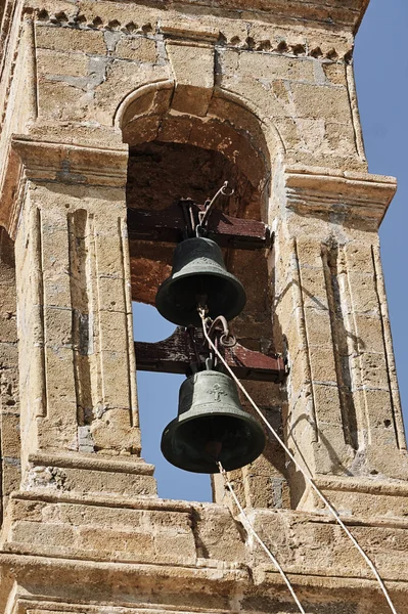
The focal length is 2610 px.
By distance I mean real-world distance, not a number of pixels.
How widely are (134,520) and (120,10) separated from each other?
367cm

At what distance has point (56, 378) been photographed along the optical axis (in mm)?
13562

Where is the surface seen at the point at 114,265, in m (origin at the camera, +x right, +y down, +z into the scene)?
(-0.49, -0.22, 14.13)

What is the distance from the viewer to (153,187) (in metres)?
16.4

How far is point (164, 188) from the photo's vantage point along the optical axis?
646 inches

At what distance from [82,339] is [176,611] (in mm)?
1903

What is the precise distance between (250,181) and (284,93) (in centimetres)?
65

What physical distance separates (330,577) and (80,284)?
229 cm

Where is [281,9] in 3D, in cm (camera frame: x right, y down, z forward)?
(47, -178, 1564)

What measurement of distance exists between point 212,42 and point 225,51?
0.31ft

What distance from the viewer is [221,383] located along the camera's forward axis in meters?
13.8

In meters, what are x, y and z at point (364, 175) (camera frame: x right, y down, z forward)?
(0.91, -0.75, 14.86)

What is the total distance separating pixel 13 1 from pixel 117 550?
13.7ft

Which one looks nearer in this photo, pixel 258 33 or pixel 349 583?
pixel 349 583

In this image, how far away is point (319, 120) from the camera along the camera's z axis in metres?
15.2

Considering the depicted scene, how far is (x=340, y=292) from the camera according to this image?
14516 millimetres

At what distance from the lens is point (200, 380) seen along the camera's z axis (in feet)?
45.3

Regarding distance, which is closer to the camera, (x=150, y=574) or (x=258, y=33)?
(x=150, y=574)

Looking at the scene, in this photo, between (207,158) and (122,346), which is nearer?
(122,346)

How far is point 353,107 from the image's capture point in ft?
50.5

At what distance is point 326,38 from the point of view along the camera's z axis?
616 inches
